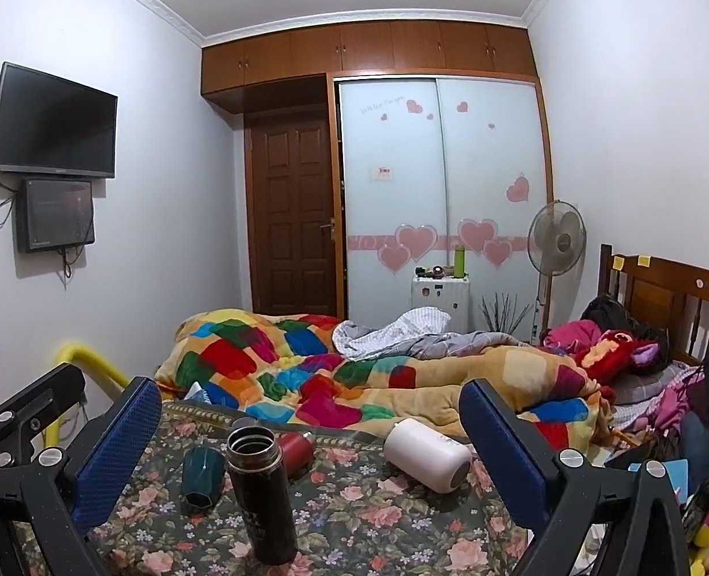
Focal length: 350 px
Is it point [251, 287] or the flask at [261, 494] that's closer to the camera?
the flask at [261, 494]
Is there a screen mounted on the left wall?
Yes, there is.
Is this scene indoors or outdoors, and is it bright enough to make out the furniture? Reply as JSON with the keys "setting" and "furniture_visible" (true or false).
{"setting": "indoors", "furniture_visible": true}
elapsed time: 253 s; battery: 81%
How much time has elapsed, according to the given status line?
253 s
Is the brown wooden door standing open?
No, it is closed.
